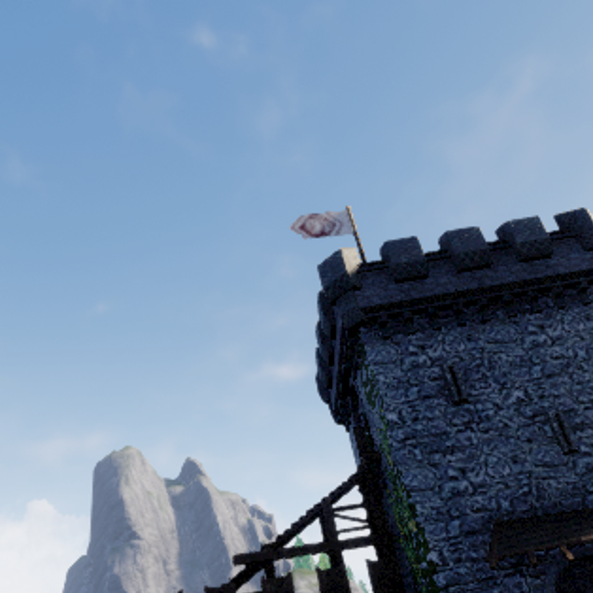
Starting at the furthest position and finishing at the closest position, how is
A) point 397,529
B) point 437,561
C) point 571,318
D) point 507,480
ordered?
1. point 571,318
2. point 397,529
3. point 507,480
4. point 437,561

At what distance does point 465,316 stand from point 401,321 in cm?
252

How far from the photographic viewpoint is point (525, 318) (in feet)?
78.6

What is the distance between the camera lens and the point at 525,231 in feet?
82.3

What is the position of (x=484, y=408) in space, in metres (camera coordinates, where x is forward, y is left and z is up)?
(21.81, -6.76, -4.18)

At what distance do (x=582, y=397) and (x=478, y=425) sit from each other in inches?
157

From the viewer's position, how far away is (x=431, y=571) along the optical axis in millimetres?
18729

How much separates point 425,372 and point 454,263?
490 centimetres

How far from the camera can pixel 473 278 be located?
24.5 meters

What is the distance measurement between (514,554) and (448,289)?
1011 centimetres

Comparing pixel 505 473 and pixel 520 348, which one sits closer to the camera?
pixel 505 473

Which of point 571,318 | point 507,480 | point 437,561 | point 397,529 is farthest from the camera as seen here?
point 571,318

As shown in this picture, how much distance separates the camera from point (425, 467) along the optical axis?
2060 centimetres

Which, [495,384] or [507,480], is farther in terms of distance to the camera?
[495,384]

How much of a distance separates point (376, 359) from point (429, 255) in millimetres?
5181

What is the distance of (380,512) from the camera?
2322 centimetres

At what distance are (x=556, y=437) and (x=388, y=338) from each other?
6844 mm

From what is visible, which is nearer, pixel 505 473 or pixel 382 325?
pixel 505 473

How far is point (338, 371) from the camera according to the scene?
91.1ft

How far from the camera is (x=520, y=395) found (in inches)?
870

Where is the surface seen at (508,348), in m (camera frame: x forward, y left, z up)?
(23.21, -8.03, -2.12)

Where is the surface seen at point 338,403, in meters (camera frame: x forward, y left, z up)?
(30.06, -2.11, -5.52)

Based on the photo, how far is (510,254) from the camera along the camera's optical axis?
25.1 metres
